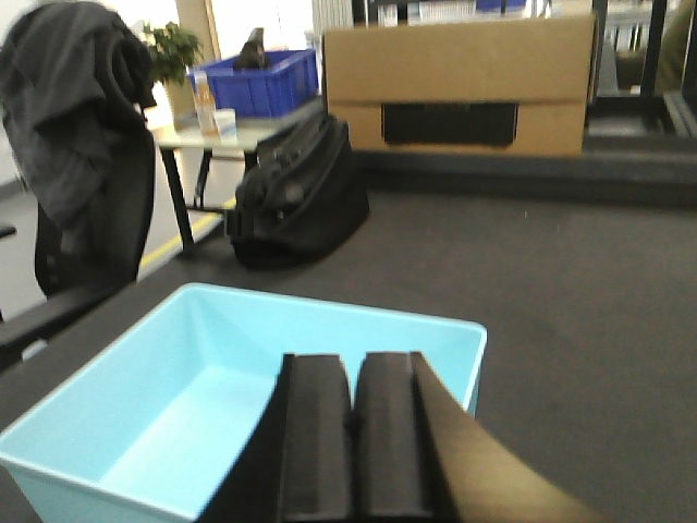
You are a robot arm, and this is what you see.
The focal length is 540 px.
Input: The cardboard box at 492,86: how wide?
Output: 8.8 in
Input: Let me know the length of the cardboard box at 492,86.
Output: 18.6 in
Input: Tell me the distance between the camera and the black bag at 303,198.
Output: 31.8 in
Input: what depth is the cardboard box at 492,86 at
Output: 37.5 in
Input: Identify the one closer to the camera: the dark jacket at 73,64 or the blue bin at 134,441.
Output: The blue bin
